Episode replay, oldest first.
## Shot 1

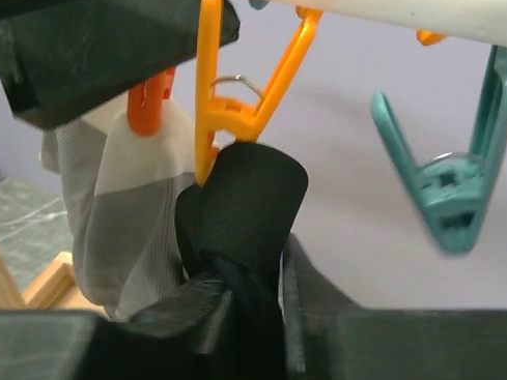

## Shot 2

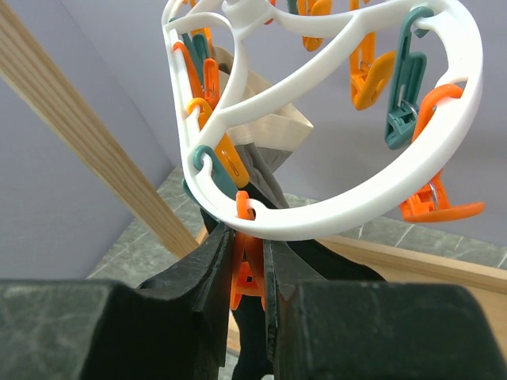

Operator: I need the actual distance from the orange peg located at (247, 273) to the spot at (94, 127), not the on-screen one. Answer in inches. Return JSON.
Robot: {"value_in": 13.0}
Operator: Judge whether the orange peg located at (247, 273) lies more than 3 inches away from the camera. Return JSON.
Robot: {"value": true}
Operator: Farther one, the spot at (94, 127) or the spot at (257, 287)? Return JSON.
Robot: {"value": "spot at (94, 127)"}
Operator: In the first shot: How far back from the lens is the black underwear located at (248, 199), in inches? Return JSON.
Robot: {"value_in": 4.7}
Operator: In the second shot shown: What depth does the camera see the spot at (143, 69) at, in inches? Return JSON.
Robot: {"value_in": 25.5}
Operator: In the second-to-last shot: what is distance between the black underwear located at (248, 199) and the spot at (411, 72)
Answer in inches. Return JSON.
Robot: {"value_in": 12.5}
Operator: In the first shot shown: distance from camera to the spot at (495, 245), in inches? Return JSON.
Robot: {"value_in": 17.1}
